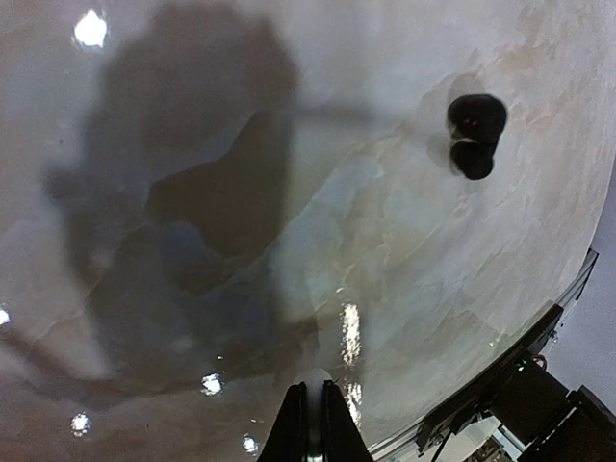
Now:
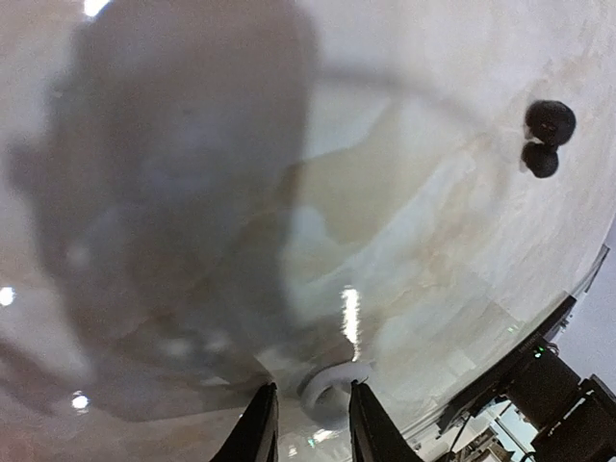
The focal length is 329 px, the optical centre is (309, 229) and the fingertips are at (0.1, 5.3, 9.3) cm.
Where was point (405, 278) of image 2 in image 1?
[317, 291]
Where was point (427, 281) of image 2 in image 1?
[349, 295]
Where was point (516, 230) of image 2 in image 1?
[461, 238]
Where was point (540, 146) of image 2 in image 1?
[473, 146]
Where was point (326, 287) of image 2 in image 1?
[222, 298]
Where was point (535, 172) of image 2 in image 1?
[468, 174]
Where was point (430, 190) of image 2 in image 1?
[326, 199]
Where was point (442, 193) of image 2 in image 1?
[343, 202]
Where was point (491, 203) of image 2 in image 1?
[417, 210]
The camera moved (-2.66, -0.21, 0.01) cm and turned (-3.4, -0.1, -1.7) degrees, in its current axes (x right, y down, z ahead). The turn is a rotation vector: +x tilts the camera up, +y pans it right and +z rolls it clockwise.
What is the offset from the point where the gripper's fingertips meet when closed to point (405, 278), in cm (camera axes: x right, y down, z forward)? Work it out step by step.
Same point in image 1: (317, 291)
Lens distortion: small
Without the rotation = (317, 291) rotated by (3.4, 0.1, 1.7) degrees = (316, 271)
Shift in x = 316 - 405 = -89 px
Pixels from centre = 316 - 309 = 7 px
Depth = (focal length * move right - pixels from centre * move ahead) / shift = (329 * (-2.66) - 7 * 0.01) / (-89) = (-875.14 - 0.07) / (-89) = -875.21 / (-89) = 9.8 cm
Right of the camera = (x - centre x) * depth / focal length = (405 - 309) * 9.8 / 329 = 2.9 cm
Down from the camera = (y - centre y) * depth / focal length = (278 - 229) * 9.8 / 329 = 1.5 cm
Offset = (right, down, depth) - fingertips = (2.9, 1.5, 9.8) - (0.1, 5.3, 9.3) = (2.8, -3.8, 0.5) cm
Between the fingers? no
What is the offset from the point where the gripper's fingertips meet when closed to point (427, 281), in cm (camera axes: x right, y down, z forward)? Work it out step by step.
Same point in image 1: (349, 295)
Lens distortion: small
Without the rotation = (349, 295) rotated by (3.4, 0.1, 1.7) degrees = (348, 276)
Shift in x = 348 - 427 = -79 px
Pixels from centre = 348 - 309 = 39 px
Depth = (focal length * move right - pixels from centre * move ahead) / shift = (329 * (-2.66) - 39 * 0.01) / (-79) = (-875.14 - 0.39) / (-79) = -875.53 / (-79) = 11.1 cm
Right of the camera: about 4.2 cm
Down from the camera: about 1.8 cm
Offset = (right, down, depth) - fingertips = (4.2, 1.8, 11.1) - (0.1, 5.3, 9.3) = (4.1, -3.5, 1.8) cm
Between the fingers? no
